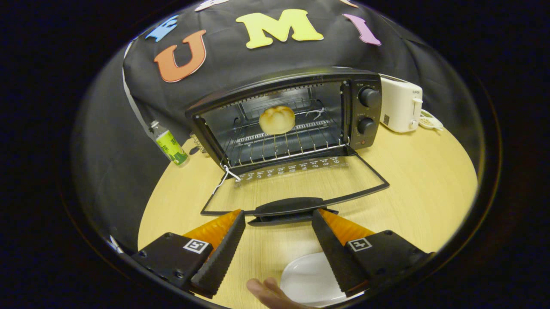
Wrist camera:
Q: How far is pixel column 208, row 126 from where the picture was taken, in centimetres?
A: 21.1 cm
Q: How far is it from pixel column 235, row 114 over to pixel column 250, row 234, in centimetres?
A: 34.1 cm
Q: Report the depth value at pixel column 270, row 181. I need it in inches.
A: 11.0 in
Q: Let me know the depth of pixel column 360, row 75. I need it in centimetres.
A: 14.6 cm
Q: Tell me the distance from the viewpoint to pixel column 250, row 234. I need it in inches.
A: 7.8 in
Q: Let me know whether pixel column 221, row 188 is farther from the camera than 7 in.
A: yes
